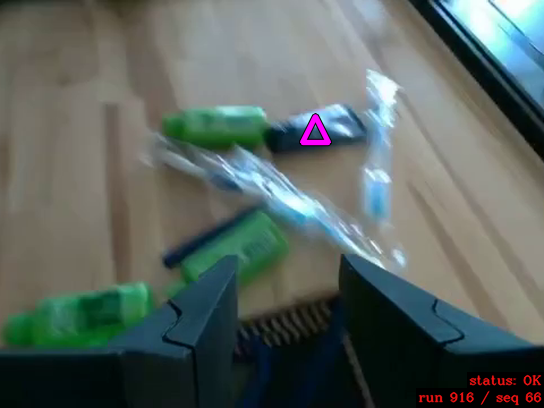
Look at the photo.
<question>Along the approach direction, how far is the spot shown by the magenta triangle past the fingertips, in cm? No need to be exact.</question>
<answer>25</answer>
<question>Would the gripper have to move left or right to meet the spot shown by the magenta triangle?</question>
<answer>right</answer>
